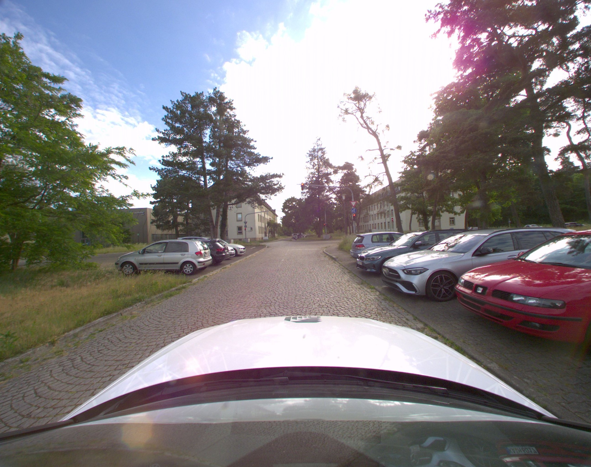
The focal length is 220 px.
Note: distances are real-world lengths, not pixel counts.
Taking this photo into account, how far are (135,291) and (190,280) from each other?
2.28 metres

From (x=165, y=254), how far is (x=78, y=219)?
12.3 ft

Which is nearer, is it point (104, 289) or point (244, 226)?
point (104, 289)

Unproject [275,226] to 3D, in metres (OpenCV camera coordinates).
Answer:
(-8.37, -2.02, 77.41)

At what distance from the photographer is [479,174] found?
1008 cm

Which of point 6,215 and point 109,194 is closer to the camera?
point 6,215

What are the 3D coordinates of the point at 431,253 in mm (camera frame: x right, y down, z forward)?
(3278, 520, 5479)

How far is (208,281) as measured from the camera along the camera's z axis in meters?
8.03

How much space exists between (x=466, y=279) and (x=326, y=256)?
11.5m

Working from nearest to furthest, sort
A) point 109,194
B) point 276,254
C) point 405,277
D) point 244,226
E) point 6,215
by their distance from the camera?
point 405,277, point 6,215, point 109,194, point 276,254, point 244,226

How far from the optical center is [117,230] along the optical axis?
10.0 m

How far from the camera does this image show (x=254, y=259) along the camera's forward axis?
576 inches

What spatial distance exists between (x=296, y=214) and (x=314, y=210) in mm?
11424

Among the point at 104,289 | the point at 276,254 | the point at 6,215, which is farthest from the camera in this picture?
the point at 276,254

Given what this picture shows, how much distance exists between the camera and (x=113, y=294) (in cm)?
607

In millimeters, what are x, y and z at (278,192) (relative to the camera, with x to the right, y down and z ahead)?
(-3171, -6007, 33725)

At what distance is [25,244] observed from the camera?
756 cm

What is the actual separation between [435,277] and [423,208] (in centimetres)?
3084

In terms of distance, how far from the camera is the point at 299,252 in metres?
18.7

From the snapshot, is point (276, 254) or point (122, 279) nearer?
point (122, 279)

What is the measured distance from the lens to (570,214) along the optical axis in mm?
72296

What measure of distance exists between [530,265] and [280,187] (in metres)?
27.2

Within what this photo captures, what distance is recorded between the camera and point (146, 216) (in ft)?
191
